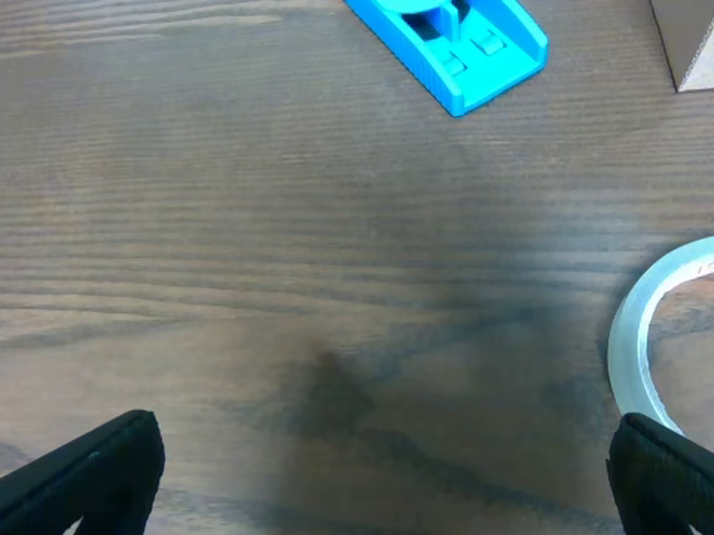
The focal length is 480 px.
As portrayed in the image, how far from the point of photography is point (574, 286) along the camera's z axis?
0.579ft

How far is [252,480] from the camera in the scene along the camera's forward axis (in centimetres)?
17.1

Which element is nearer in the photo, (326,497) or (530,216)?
(326,497)

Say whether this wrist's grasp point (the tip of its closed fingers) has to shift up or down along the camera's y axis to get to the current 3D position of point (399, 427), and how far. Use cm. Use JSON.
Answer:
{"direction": "down", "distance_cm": 2.2}

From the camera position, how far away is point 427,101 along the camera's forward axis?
0.228 m

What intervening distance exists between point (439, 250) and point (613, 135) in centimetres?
9.1

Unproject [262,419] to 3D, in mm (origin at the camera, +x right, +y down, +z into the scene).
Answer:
(-35, 56, 180)

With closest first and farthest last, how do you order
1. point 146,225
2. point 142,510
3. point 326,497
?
point 142,510 → point 326,497 → point 146,225

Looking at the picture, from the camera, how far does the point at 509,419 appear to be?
16.2 centimetres

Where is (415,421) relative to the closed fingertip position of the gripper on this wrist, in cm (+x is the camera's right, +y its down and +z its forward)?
(1.7, 2.0, 7.3)

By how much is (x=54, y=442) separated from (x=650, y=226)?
247mm

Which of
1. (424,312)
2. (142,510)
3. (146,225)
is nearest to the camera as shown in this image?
(142,510)

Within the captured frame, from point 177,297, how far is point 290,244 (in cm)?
5.3

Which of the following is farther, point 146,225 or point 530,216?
point 146,225

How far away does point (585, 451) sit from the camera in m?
0.153

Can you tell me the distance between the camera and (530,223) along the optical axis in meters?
0.191

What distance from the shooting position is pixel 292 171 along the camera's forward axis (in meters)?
0.227

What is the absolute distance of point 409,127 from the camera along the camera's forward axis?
0.224 m

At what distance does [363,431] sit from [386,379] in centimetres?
2.0

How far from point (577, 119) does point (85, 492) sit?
21.6 cm

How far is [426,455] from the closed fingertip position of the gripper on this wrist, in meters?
0.076

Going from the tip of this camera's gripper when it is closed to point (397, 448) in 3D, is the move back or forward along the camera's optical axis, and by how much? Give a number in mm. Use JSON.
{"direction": "forward", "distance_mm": 71}

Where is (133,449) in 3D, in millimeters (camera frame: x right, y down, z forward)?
(-40, 33, 89)

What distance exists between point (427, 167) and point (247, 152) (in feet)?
0.291

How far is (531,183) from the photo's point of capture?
0.199m

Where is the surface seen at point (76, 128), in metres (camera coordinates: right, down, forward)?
(-0.153, -0.076, 0.271)

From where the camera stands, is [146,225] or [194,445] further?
[146,225]
